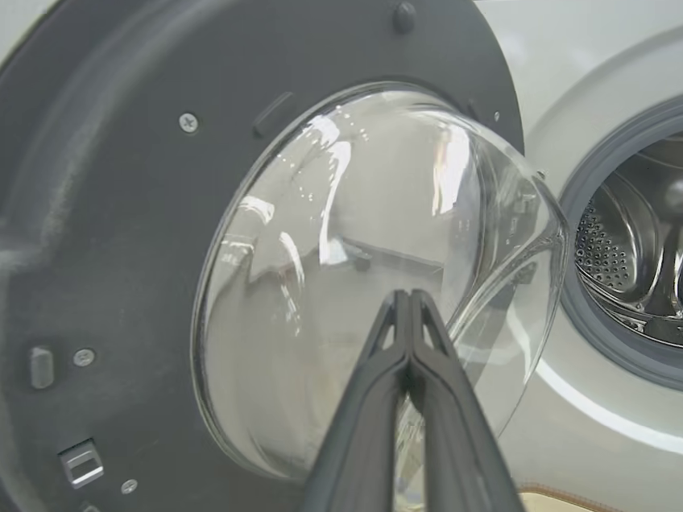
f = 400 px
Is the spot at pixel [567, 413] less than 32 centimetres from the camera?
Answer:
No
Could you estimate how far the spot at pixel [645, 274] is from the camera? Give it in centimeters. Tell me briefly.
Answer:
I'd say 63.3 centimetres.
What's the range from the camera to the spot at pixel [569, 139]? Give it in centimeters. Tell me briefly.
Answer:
That's 38.6 centimetres.
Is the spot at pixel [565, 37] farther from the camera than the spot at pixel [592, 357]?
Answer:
No
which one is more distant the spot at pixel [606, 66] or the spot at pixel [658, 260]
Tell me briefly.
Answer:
The spot at pixel [658, 260] is further.
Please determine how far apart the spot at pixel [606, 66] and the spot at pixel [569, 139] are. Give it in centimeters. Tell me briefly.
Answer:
Somewhere around 7.9 centimetres.
